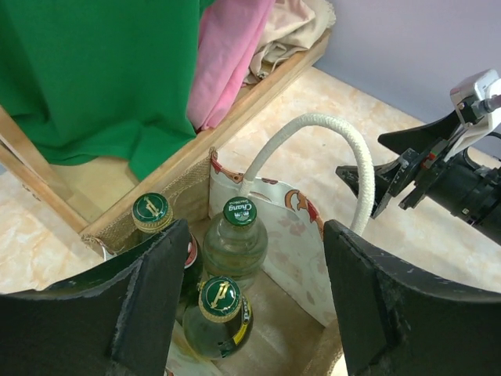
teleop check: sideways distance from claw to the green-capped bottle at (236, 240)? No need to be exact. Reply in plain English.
In the left-right direction, the green-capped bottle at (236, 240) is displaced from the claw by 2 centimetres to the left.
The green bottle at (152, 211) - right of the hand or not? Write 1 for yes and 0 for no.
0
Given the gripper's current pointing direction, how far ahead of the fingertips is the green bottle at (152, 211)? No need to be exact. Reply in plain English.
The gripper's remaining advance to be level with the green bottle at (152, 211) is 4 centimetres.
